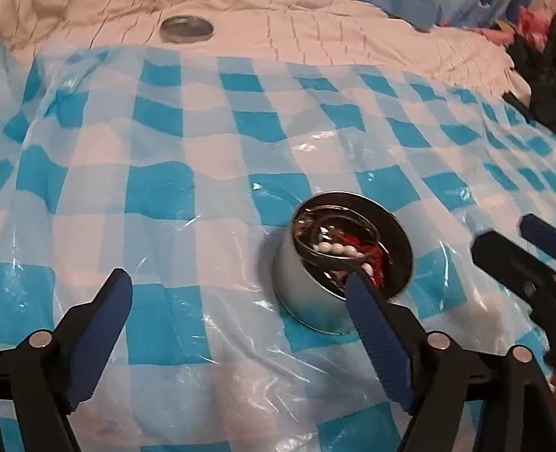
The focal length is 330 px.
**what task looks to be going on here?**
The gripper seems to be reaching for the round metal container or something in it.

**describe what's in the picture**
Black gripper fingers are over a blue-and-white checked sheet with an open silvery round container on it holding some red and pale items, with peach and floral fabric behind.

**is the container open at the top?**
Yes, it's open.

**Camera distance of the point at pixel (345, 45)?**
23.9 in

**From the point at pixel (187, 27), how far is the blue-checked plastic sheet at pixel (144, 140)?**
14.9 in

